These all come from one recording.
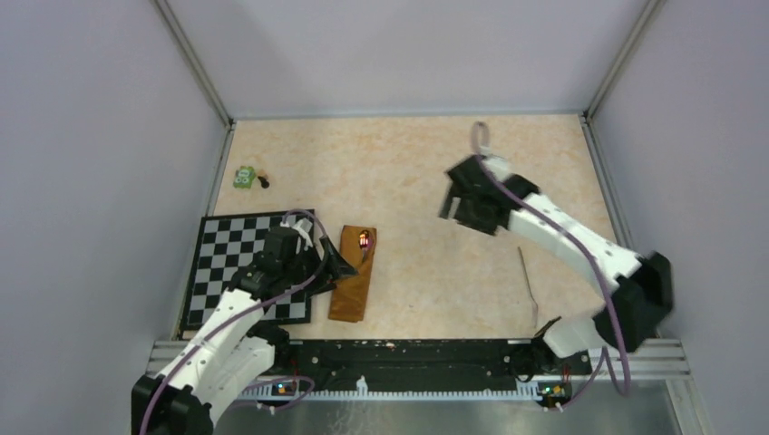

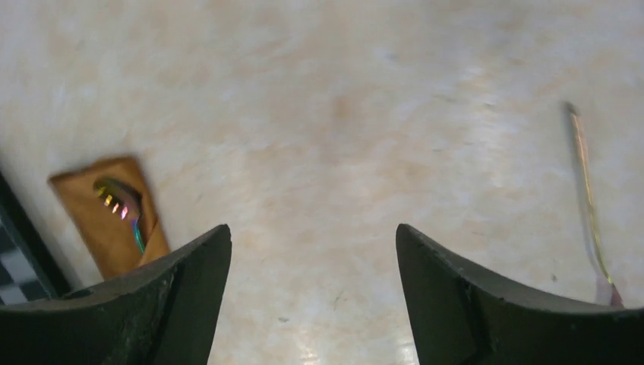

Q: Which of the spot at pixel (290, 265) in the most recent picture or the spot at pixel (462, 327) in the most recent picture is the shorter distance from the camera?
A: The spot at pixel (462, 327) in the most recent picture
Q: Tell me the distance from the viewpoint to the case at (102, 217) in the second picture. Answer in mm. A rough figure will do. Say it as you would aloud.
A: Three hundred thirty-six millimetres
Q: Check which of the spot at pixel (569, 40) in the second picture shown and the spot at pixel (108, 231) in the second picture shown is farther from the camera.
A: The spot at pixel (108, 231) in the second picture shown
